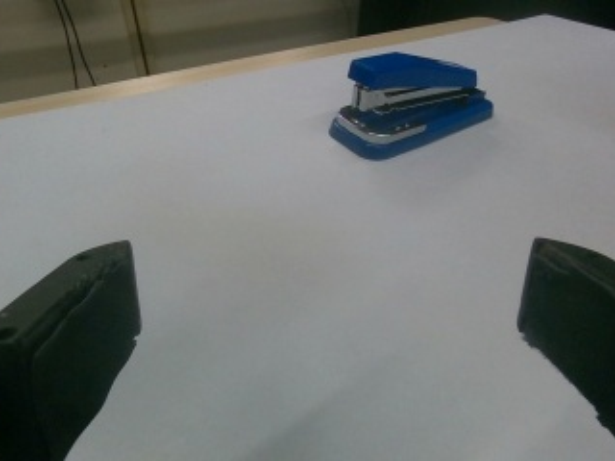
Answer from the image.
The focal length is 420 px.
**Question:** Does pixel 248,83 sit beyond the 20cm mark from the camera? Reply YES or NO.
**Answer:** YES

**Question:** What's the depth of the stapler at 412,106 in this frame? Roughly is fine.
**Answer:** 30cm

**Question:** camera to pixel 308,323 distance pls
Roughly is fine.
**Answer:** 18cm

